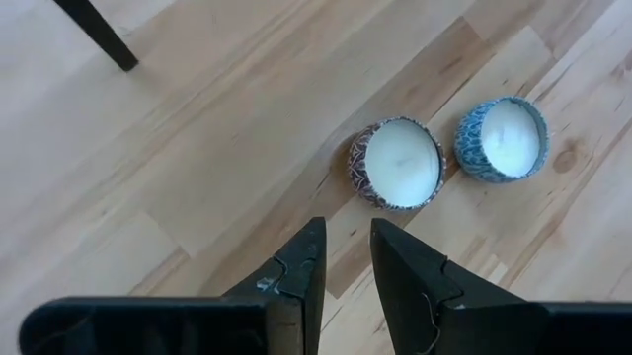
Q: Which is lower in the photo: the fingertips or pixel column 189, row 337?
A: Pixel column 189, row 337.
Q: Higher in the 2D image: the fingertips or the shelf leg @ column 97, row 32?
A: The shelf leg @ column 97, row 32.
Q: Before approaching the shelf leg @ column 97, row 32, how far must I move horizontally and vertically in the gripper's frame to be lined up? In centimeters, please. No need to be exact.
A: Left: 12 cm and up: 7 cm.
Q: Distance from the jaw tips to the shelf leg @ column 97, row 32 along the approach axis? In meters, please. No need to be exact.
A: Approx. 0.07 m.
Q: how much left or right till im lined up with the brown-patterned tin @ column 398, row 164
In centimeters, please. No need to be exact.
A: Right: 4 cm.
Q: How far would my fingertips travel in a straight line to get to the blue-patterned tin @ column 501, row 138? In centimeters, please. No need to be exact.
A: Approx. 17 cm.
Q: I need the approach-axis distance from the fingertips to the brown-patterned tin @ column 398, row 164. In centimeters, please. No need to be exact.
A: Approx. 10 cm.
